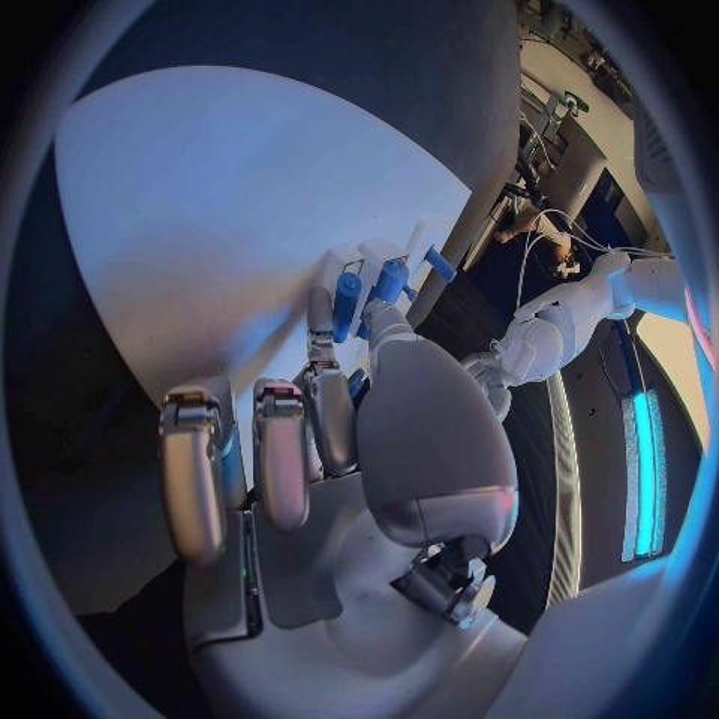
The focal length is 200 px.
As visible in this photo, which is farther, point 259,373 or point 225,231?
point 259,373

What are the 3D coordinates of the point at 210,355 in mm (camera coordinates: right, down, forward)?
(-71, -1, 85)

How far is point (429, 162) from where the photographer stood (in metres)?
0.12

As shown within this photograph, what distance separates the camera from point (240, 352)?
0.336 feet

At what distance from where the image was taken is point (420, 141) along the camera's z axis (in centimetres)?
9.8

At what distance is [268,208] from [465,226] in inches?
16.75

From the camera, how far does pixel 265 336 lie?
0.369 feet

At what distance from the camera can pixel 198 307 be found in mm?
66

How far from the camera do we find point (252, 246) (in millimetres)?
71

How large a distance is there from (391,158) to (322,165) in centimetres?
4.9

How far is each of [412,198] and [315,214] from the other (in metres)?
0.09

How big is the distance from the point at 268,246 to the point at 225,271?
0.02m

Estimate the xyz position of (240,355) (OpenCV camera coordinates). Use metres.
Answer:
(-0.064, -0.002, 0.104)

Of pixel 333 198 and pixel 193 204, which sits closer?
pixel 193 204

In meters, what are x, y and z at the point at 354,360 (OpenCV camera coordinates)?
(0.001, 0.001, 0.300)

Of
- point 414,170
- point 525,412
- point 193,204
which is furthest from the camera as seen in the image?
point 525,412

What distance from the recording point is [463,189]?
0.679 ft

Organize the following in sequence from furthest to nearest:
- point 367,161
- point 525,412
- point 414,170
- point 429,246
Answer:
point 525,412, point 429,246, point 414,170, point 367,161

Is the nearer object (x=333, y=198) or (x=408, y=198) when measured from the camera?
(x=333, y=198)

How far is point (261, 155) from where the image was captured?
0.164 feet

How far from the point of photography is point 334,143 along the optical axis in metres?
0.07

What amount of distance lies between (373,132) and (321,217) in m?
0.04

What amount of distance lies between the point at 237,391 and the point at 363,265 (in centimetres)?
10.6
